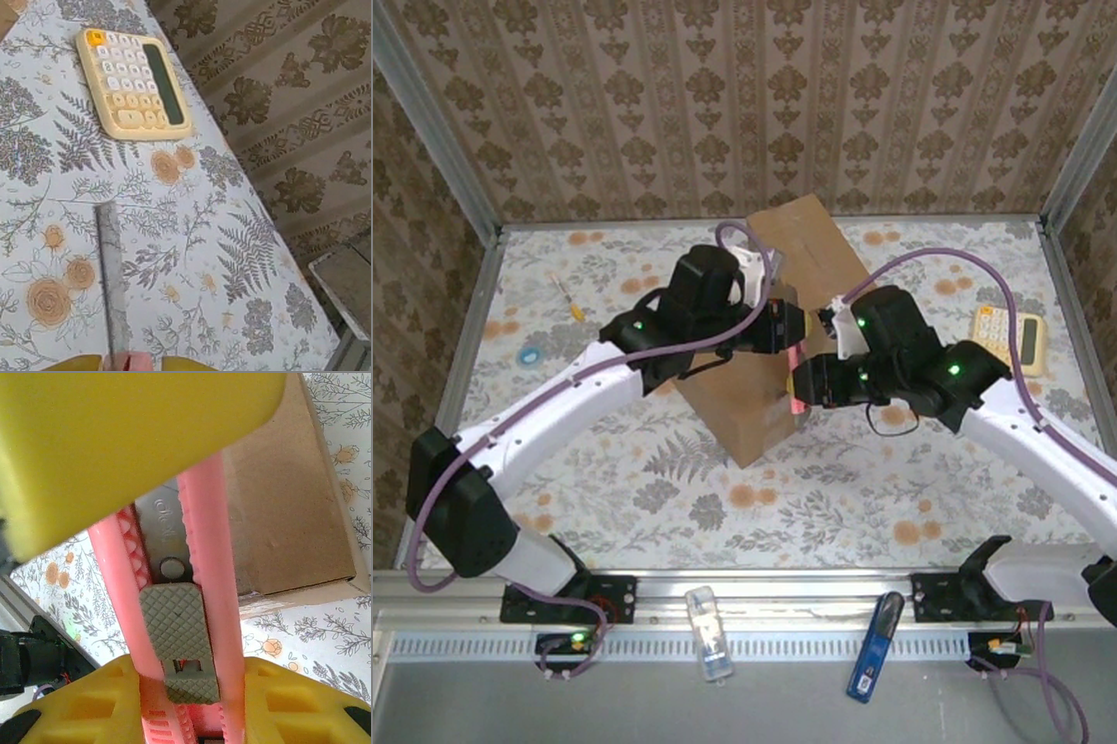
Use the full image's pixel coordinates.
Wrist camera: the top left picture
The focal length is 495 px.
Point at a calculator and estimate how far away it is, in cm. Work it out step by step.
Pixel: (133, 82)
Edges: (116, 31), (151, 140)
Span in the image = sqrt((151 - 116)^2 + (140 - 31)^2) = 114 px
Actual span: about 12.6 cm
Distance from the camera = focal length * actual span / span in the image = 495 * 12.6 / 114 = 54.7 cm
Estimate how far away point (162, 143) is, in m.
0.56
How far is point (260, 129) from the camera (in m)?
0.67
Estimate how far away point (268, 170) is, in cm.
68.6
